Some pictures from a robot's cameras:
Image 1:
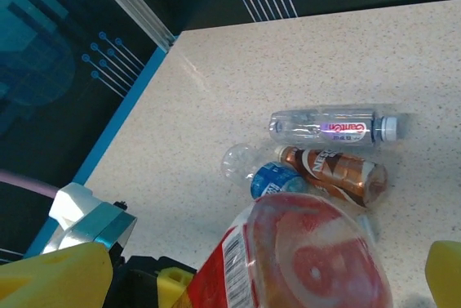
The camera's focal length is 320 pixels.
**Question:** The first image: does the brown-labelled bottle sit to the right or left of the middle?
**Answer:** Right

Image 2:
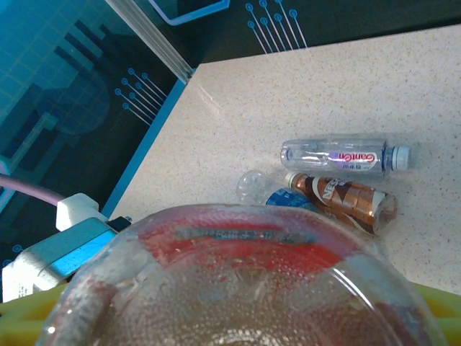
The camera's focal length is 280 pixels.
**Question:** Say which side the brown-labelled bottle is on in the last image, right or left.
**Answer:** Right

